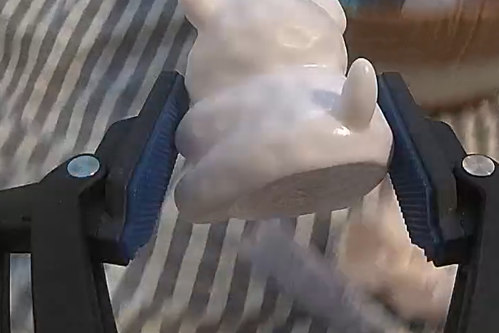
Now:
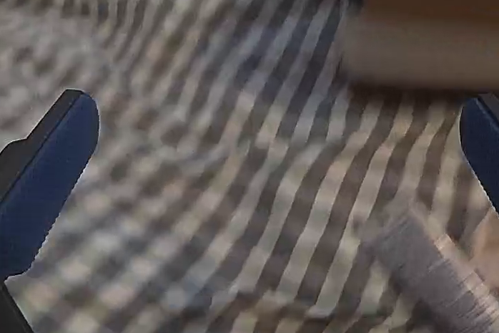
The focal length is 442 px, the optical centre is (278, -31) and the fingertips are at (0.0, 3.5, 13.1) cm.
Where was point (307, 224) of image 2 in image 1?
[189, 242]
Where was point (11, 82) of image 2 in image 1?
out of view
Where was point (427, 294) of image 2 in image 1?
[300, 296]
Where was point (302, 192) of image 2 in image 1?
[182, 214]
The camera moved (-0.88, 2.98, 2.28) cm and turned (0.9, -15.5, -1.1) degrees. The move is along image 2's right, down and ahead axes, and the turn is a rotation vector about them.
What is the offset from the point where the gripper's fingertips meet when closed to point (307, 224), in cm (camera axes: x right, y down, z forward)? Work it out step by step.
In image 1: (189, 242)
Lens distortion: too large to triangulate
Depth by eye ≈ 18.1 cm
Right of the camera ≈ 1.3 cm
Down from the camera ≈ 11.8 cm
From the fingertips = (right, down, depth) − fingertips = (1.3, 11.8, 18.1) − (0.0, 3.5, 13.1) = (1.3, 8.3, 5.0) cm
Is that point where the fingertips would close? no
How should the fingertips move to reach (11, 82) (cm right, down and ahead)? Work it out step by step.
In image 1: out of view, so can't triangulate
Depth by eye ≈ 22.2 cm
Right of the camera ≈ -15.9 cm
Down from the camera ≈ 6.7 cm
From the fingertips = (right, down, depth) − fingertips = (-15.9, 6.7, 22.2) − (0.0, 3.5, 13.1) = (-15.9, 3.2, 9.1) cm
Is that point where the fingertips would close? no
